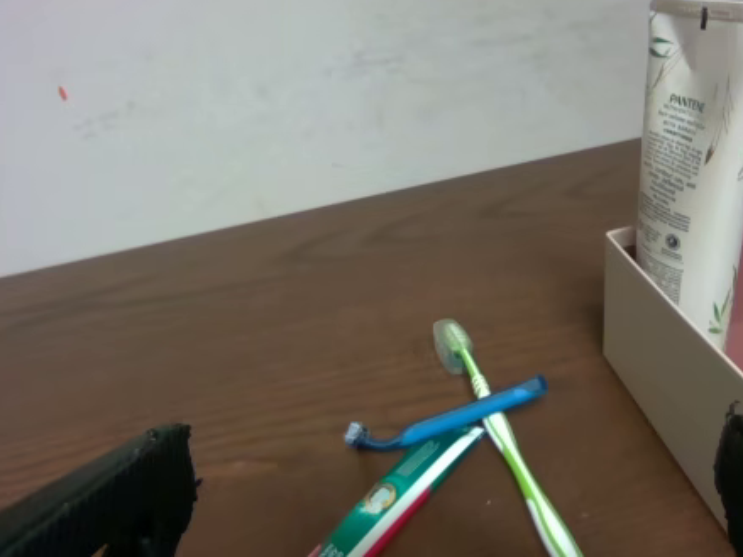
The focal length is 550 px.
Gripper-frame vertical error to the tube at <713, 34>?
(A) down: 5.5cm (B) up: 5.5cm
=> B
How far left or right should I steer the arm to line up with the tube at <713, 34>?
(A) left: 10.9cm (B) right: 10.9cm
=> B
how far ahead along the gripper direction is the toothbrush at <449, 336>
(A) 23.6cm (B) 105.5cm (C) 50.0cm
=> A
How far is the tube at <713, 34> in front of your fingers, counting only the gripper's forward direction?
(A) 4.6cm (B) 10.9cm (C) 16.8cm (D) 7.1cm
=> C
Relative to my fingertips, how far to the side is the toothbrush at <449, 336>?
=> right: 0.3cm
